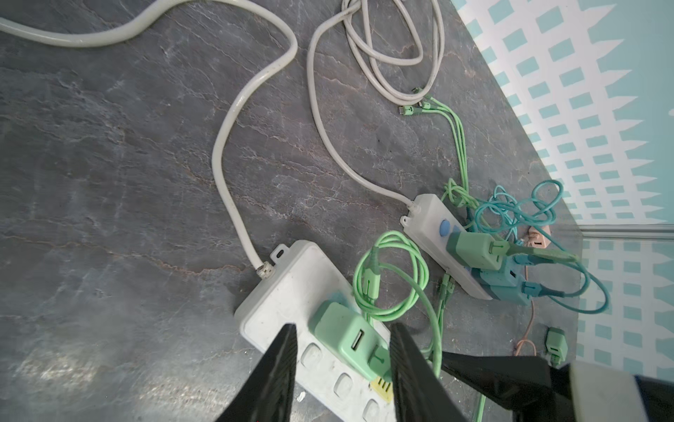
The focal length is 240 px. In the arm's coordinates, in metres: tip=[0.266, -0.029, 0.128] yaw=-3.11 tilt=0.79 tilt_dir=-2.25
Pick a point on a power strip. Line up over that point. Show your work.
Power strip: pixel (305, 282)
Where the gripper would land: (268, 291)
Gap right in the image ≈ 0.028 m
Gap up in the image ≈ 0.003 m
Image right, in the arm's axes = (cos(yaw), sin(yaw)) = (cos(-3.11), sin(-3.11)) = (-1.000, -0.032)
Image up, in the arm's axes = (-sin(yaw), cos(yaw)) = (0.032, -1.000)
Move = gap right × image right + gap up × image up = 0.028 × (-1.000, -0.032) + 0.003 × (0.032, -1.000) = (-0.028, -0.004) m
Target = tip + move = (0.266, -0.029) + (-0.028, -0.004) = (0.238, -0.033) m
Distance to move = √((-0.028)² + (-0.004)²) = 0.028 m
Lined up to begin with (within 0.02 m)? 0.028 ≥ 0.02, so no
